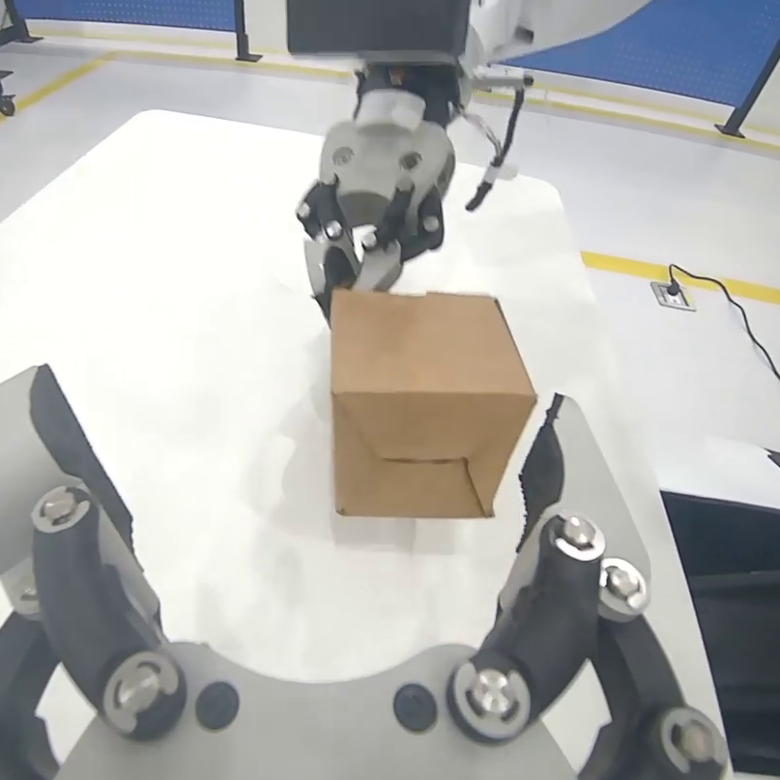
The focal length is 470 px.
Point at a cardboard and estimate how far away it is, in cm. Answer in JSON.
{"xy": [432, 391], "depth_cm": 18.3}
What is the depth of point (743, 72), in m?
2.352
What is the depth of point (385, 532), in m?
0.277
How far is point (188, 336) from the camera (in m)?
0.369
